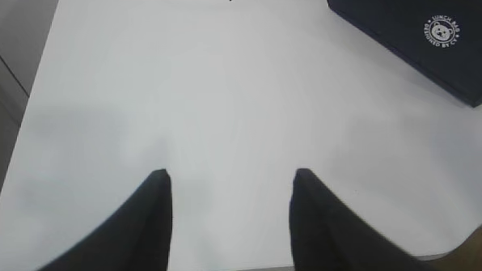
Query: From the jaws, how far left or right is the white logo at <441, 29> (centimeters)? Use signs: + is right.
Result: 18.9
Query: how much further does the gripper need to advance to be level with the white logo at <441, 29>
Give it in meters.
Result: 0.252
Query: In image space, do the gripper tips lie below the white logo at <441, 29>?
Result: yes
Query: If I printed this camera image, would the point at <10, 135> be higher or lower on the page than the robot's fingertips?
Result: higher
